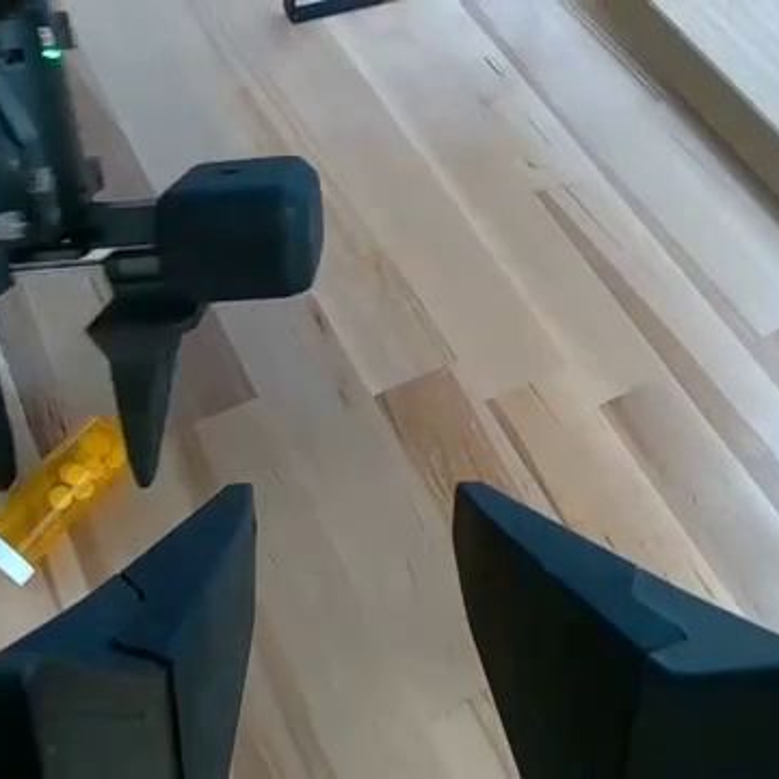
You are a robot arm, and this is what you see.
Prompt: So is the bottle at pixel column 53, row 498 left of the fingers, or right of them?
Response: left

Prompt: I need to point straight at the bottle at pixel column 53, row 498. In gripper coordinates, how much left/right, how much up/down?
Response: left by 9.8 cm, then down by 6.7 cm

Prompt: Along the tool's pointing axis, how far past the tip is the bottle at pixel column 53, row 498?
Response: about 12.3 cm

